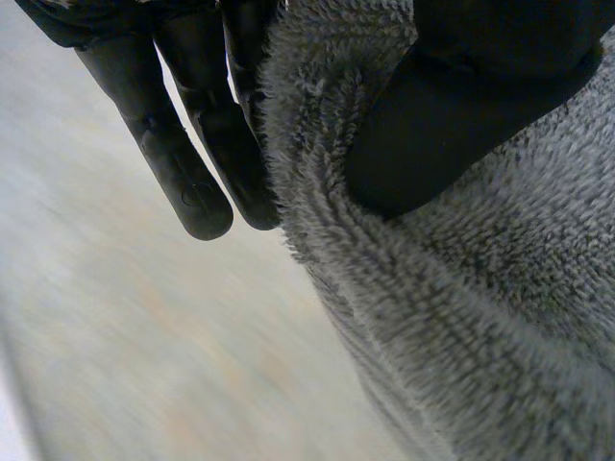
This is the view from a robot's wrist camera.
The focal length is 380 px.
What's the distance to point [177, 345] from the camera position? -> Approx. 526 millimeters.
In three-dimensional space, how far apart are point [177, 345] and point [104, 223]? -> Approx. 226 millimeters.
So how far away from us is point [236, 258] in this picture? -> Approx. 559 millimeters.
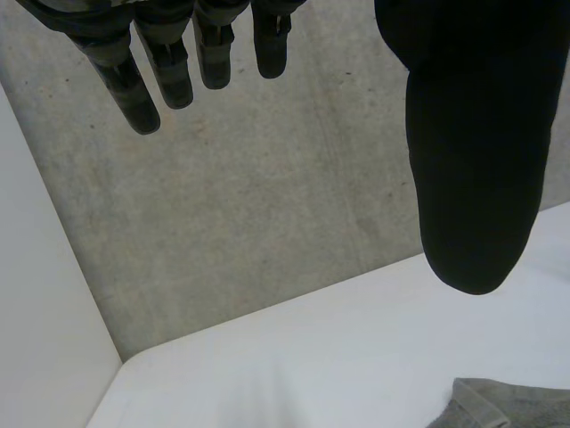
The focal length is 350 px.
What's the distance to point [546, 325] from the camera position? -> Approx. 452 millimeters.
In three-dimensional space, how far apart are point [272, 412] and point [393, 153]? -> Approx. 560 millimeters.
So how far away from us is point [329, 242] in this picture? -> Approx. 773 millimeters.
